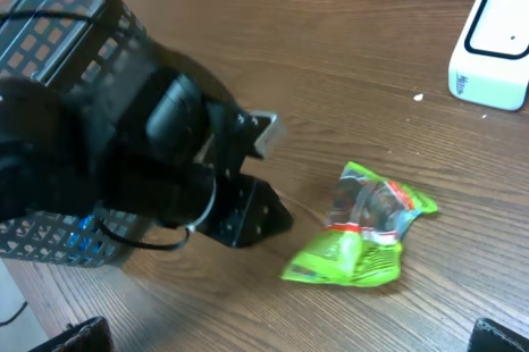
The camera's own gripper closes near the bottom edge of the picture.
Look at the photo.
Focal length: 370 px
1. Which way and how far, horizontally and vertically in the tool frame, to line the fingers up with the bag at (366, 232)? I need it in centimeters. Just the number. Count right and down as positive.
(9, 13)
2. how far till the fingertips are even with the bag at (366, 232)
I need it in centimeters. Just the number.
30
